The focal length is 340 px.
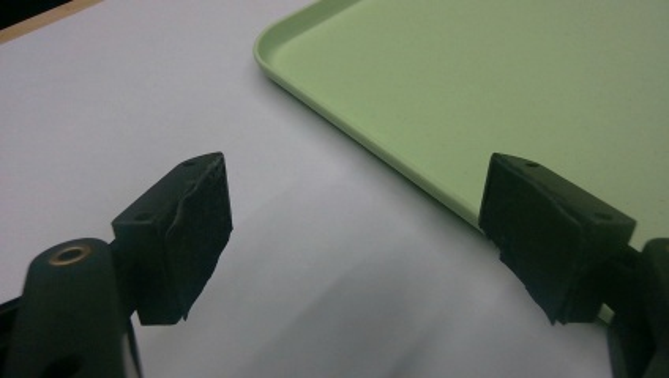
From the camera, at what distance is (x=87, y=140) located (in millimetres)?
198

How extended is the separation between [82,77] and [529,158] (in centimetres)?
28.5

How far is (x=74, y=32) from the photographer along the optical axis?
28.1 cm

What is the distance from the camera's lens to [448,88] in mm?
183

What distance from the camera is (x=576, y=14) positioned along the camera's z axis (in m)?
0.208

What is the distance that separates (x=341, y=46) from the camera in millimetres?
217

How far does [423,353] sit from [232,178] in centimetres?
11.4

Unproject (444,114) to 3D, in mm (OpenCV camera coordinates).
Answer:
(55, -38, 173)

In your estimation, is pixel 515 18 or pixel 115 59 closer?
pixel 515 18

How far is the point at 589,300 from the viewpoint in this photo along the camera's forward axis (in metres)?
0.072

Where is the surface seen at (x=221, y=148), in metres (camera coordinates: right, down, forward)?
(-0.060, -0.021, 0.181)

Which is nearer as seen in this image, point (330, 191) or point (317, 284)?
point (317, 284)

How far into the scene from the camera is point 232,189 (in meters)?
0.164

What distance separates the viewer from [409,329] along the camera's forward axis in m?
0.119

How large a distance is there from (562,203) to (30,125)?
0.919ft

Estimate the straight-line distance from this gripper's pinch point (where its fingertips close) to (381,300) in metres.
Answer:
0.051

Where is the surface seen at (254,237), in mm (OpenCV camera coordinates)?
(-34, 21, 148)

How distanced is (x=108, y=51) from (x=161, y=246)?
0.258 metres

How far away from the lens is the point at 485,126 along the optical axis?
0.165m

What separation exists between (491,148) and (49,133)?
0.251 meters

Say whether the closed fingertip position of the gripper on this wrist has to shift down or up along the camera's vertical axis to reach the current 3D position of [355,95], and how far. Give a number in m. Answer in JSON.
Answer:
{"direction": "up", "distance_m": 0.047}

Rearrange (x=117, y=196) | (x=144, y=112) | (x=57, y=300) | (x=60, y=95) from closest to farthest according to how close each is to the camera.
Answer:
(x=57, y=300), (x=117, y=196), (x=144, y=112), (x=60, y=95)

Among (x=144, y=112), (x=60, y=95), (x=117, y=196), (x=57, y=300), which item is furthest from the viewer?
(x=60, y=95)

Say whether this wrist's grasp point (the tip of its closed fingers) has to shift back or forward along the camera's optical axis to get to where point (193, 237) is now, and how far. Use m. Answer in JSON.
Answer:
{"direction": "back", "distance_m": 0.026}

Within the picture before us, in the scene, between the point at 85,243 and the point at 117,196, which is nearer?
the point at 85,243

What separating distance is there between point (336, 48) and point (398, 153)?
10.3 cm

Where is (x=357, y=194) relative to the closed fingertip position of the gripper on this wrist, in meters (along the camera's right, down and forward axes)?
(0.005, 0.007, 0.047)
